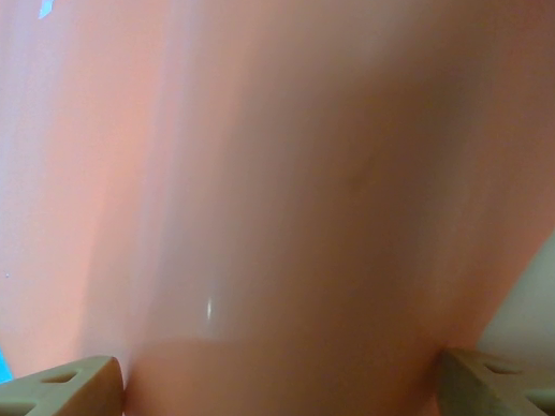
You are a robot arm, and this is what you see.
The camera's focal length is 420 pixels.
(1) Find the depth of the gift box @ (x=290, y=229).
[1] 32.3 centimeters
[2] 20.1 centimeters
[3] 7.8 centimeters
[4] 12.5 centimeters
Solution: 3
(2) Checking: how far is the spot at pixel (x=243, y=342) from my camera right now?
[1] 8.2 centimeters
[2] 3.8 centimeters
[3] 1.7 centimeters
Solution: 1
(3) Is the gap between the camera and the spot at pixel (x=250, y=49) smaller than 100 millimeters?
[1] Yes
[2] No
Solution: 1
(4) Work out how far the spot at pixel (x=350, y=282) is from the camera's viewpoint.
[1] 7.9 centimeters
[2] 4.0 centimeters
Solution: 1
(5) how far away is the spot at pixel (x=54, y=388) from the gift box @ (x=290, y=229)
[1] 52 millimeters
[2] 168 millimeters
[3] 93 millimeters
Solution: 1
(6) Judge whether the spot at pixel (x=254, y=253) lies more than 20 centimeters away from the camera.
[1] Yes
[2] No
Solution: 2
